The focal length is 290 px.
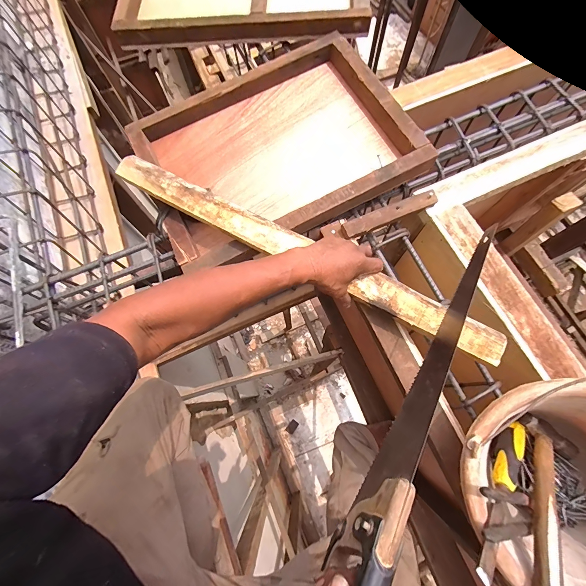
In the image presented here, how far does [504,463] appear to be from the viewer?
15.86 inches

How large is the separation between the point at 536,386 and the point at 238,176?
0.614 meters

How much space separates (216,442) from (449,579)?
1.290m

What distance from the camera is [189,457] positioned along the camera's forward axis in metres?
0.597

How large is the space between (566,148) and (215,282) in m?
0.748

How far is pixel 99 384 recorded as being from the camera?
231 millimetres

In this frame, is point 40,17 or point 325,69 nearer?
point 325,69

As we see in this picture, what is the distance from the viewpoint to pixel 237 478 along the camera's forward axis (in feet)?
6.133

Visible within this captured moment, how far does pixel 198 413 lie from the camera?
5.597 feet

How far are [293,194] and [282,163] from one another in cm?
8.1

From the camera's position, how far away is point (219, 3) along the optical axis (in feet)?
3.401

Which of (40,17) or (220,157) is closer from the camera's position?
(220,157)

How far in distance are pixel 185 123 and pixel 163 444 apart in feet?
2.194

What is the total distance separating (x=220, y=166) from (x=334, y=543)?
0.674m

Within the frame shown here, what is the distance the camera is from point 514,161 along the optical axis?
59.6 centimetres

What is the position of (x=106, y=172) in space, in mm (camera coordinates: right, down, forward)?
(-686, -446, 1078)

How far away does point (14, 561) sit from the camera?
6.40 inches

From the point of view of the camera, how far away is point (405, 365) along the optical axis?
0.481 metres

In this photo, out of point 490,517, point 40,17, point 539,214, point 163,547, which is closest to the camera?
point 490,517

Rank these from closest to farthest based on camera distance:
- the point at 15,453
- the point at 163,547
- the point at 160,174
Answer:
the point at 15,453 → the point at 163,547 → the point at 160,174

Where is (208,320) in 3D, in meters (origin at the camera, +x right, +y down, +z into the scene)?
(-0.099, 0.032, 0.344)

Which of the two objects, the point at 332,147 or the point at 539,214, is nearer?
the point at 332,147

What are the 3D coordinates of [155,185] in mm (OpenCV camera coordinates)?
(-252, -198, 538)
